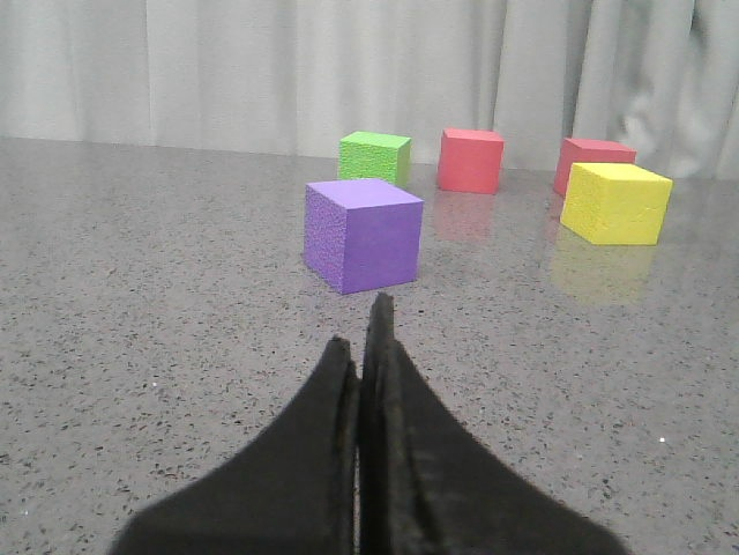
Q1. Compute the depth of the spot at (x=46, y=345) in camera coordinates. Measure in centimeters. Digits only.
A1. 29

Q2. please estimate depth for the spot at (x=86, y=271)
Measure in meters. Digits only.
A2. 0.38

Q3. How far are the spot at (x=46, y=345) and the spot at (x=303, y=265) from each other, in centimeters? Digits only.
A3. 17

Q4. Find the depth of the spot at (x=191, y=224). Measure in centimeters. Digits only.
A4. 47

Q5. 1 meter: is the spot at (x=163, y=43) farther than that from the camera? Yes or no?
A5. no

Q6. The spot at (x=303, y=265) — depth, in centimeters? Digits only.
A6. 41

